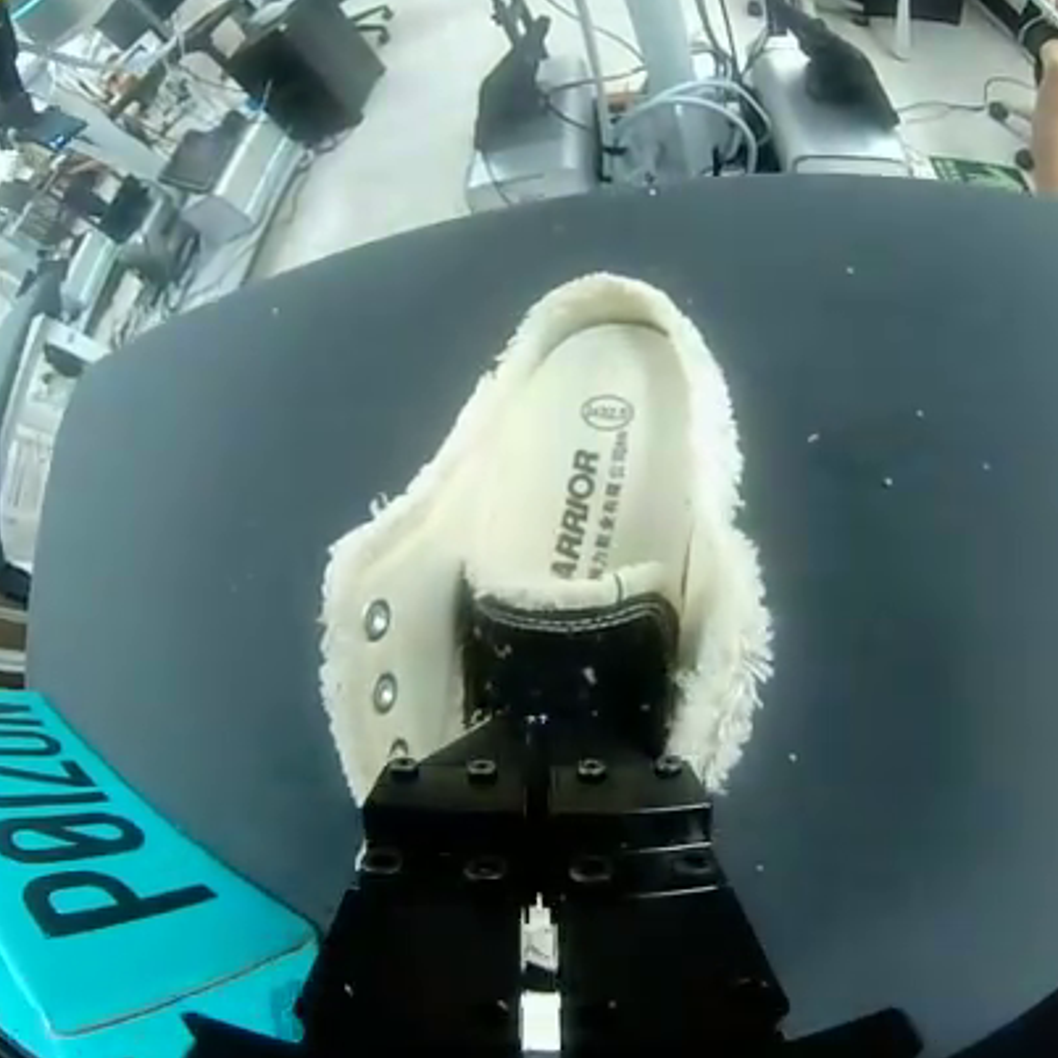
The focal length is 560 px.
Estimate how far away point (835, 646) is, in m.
0.164
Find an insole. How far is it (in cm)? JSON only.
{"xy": [585, 472], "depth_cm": 15.2}
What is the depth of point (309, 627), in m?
0.237
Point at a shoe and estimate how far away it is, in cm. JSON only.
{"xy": [561, 564], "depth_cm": 14.0}
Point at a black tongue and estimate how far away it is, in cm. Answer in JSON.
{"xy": [580, 664], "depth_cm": 11.3}
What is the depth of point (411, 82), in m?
1.585
